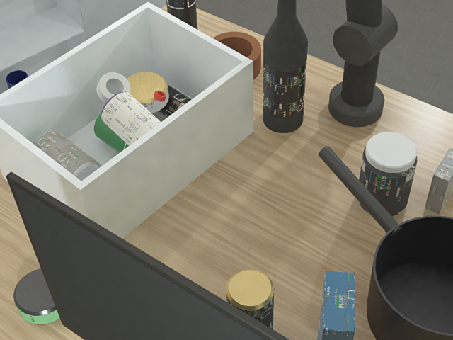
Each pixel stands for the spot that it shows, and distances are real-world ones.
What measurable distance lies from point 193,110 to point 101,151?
24.7 centimetres

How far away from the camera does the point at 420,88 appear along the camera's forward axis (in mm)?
2713

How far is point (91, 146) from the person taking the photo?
1.383 meters

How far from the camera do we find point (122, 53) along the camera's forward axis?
1.394 metres

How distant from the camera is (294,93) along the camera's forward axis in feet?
4.346

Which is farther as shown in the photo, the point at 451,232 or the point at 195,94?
the point at 195,94

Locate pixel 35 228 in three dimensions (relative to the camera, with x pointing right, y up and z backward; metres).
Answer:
(-0.219, -0.067, -0.858)

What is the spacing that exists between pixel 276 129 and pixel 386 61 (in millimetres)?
1555

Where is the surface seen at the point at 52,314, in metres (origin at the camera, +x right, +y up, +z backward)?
(-0.260, -0.216, -1.123)

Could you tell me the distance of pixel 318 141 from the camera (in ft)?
4.517

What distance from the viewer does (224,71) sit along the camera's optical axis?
4.360 ft

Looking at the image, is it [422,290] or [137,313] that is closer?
[137,313]

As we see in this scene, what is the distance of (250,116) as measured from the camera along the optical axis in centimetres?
136.3

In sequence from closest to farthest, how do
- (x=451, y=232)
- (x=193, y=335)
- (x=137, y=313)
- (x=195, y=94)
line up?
(x=193, y=335), (x=137, y=313), (x=451, y=232), (x=195, y=94)

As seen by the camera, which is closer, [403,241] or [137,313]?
[137,313]

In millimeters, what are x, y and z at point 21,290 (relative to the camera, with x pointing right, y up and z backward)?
(-311, -183, -1140)

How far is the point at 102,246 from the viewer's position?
77.0 cm

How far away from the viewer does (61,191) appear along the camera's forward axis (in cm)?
115.8

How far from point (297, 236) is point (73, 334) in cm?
38.9

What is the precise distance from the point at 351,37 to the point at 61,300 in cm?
64.6

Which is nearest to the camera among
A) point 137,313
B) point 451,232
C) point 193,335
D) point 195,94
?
point 193,335

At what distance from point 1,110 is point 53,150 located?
0.107 meters

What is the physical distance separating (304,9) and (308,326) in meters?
2.129
